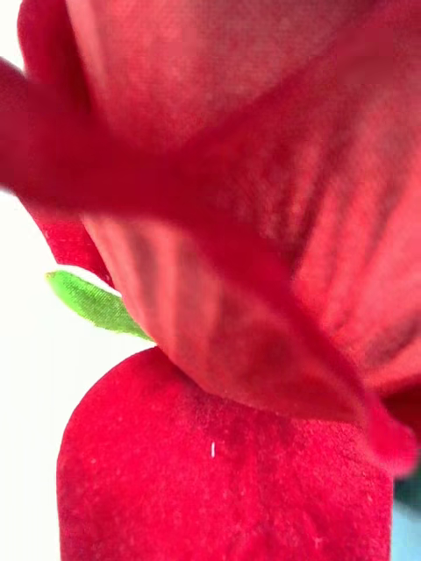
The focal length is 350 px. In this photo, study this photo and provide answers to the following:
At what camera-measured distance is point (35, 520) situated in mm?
220

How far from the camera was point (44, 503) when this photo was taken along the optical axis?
0.728 ft

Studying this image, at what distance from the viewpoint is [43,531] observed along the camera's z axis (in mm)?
223
